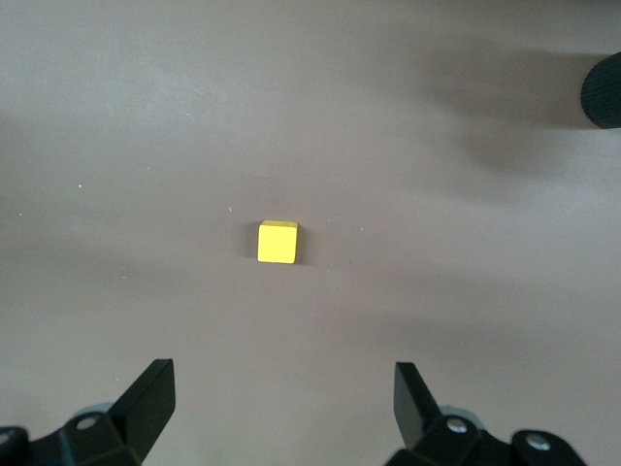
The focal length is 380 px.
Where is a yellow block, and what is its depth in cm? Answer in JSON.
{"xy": [277, 235], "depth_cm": 50.0}
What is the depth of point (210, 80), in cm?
51.2
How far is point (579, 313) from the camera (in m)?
0.561
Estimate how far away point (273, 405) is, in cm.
60.1
